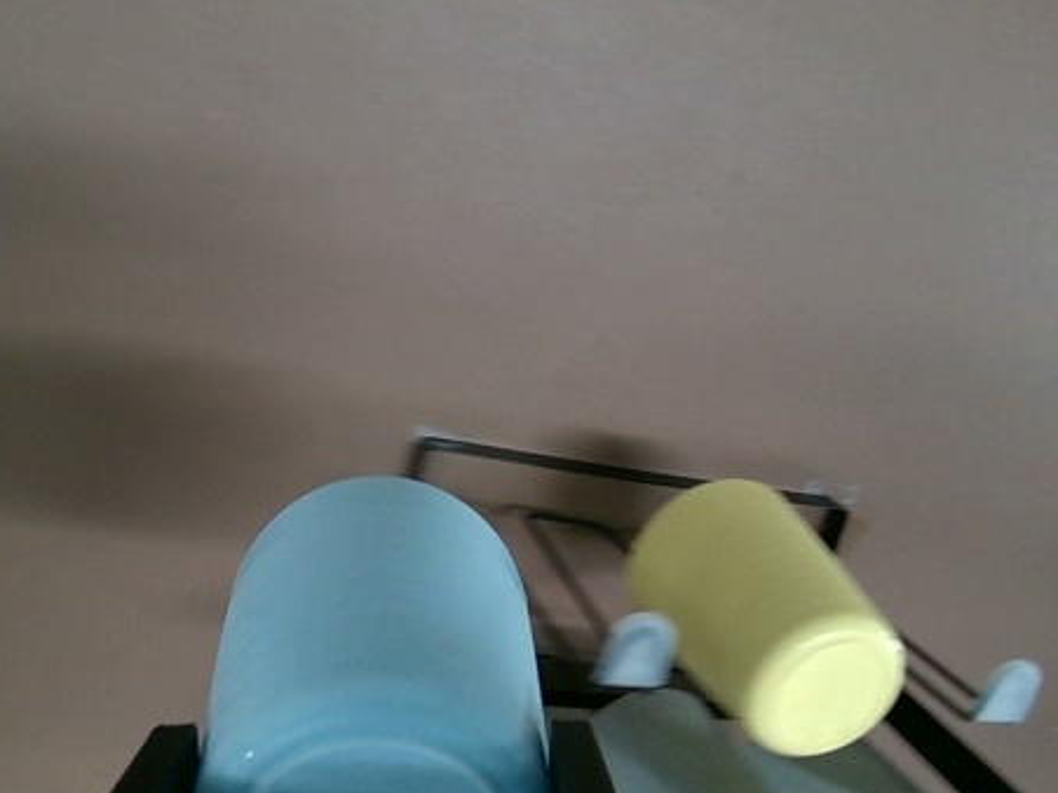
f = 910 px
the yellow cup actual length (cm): 10.4
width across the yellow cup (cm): 6.6
